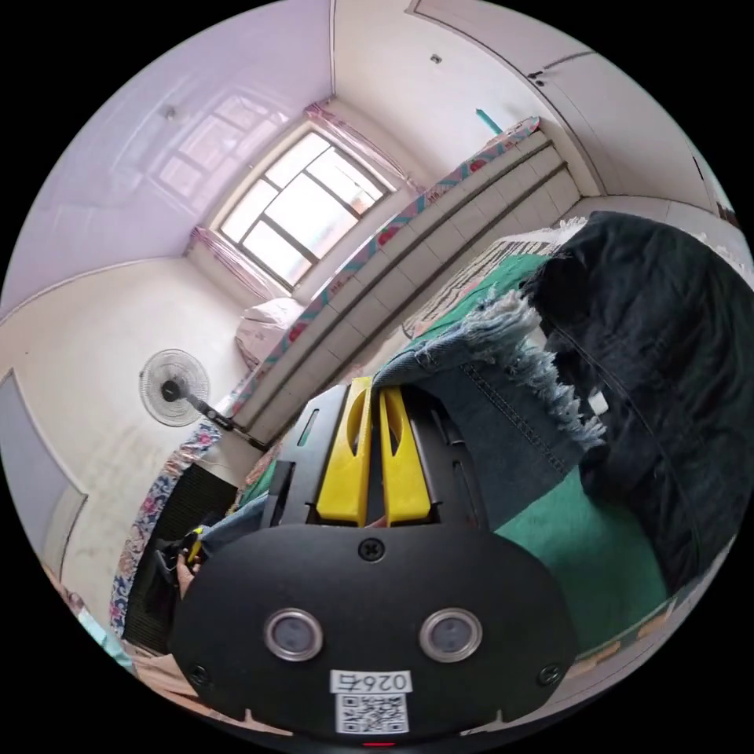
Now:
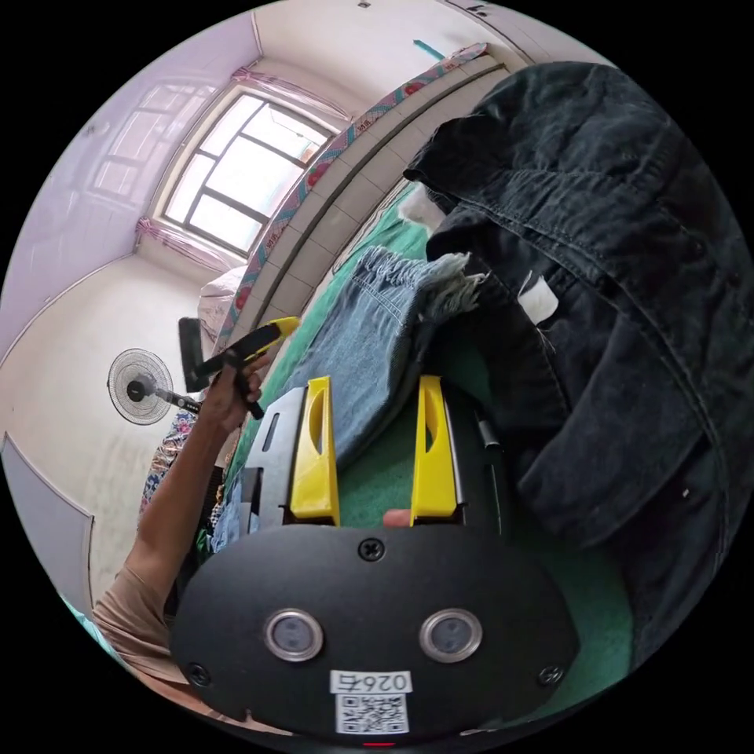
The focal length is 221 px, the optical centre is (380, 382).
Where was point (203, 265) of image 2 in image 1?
[248, 288]
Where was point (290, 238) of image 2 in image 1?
[353, 288]
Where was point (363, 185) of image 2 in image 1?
[424, 252]
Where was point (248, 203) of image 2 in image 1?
[300, 239]
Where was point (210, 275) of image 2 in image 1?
[254, 299]
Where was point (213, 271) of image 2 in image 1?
[257, 296]
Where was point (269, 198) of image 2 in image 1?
[318, 237]
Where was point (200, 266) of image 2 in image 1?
[246, 288]
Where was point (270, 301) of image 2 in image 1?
[322, 341]
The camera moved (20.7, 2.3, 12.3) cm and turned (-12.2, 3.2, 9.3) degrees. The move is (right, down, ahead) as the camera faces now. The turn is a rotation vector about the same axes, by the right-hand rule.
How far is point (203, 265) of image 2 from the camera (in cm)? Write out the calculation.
In image 1: (248, 288)
Lens distortion: too large to triangulate
Depth by eye ≈ 319.1 cm
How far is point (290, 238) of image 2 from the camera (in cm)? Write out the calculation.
In image 1: (353, 288)
Lens distortion: too large to triangulate
Depth by eye ≈ 142.3 cm
